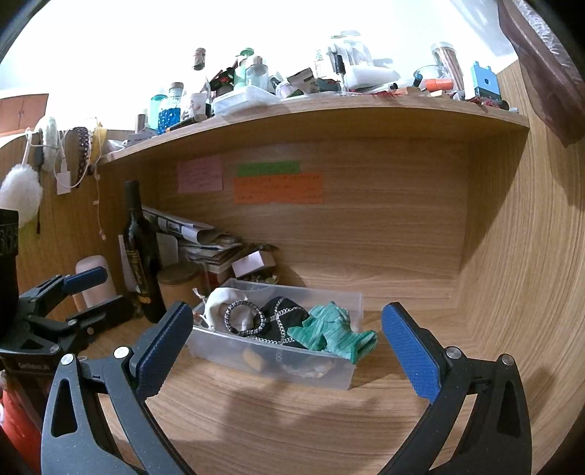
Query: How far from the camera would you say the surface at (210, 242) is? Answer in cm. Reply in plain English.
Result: In camera coordinates, the surface at (210, 242) has a depth of 46.1 cm.
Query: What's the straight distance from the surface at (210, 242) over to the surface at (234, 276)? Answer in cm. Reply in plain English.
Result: From the surface at (210, 242) to the surface at (234, 276) it is 9.3 cm.
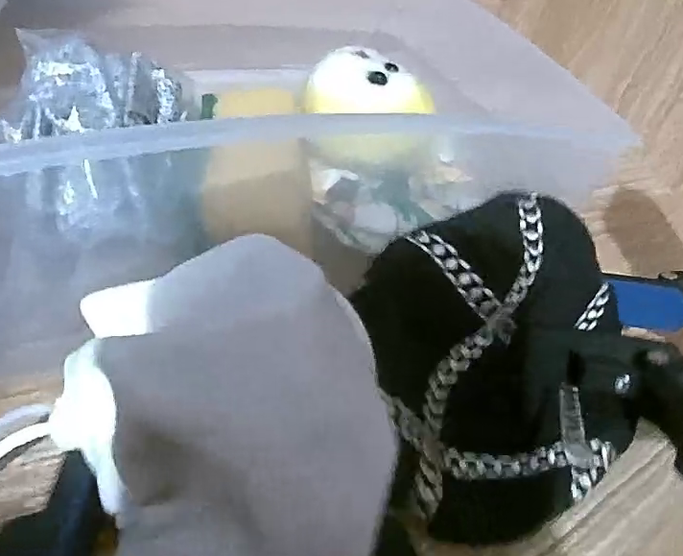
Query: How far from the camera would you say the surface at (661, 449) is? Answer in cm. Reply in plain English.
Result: In camera coordinates, the surface at (661, 449) has a depth of 20.4 cm.
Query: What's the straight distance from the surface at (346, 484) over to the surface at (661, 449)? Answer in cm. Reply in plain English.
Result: From the surface at (346, 484) to the surface at (661, 449) it is 17.8 cm.
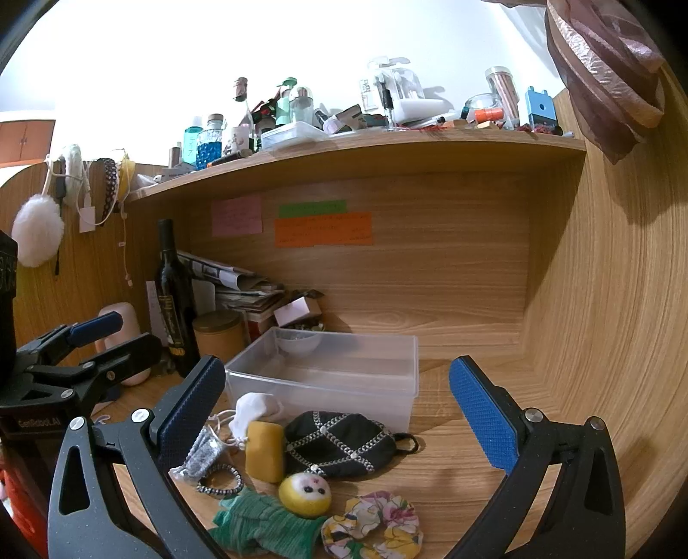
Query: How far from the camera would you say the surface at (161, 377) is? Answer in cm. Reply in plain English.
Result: In camera coordinates, the surface at (161, 377) has a depth of 40.8 cm.
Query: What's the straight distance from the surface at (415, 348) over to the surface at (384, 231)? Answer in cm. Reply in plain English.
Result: From the surface at (415, 348) to the surface at (384, 231) it is 23.0 cm.
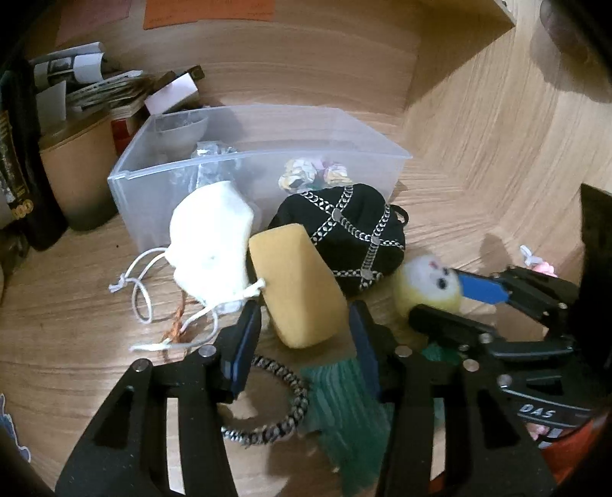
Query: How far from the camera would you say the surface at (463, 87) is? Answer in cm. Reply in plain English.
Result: In camera coordinates, the surface at (463, 87) has a depth of 27.8 cm.
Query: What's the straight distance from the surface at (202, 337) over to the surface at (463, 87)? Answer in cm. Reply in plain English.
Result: From the surface at (202, 337) to the surface at (463, 87) it is 51.4 cm.
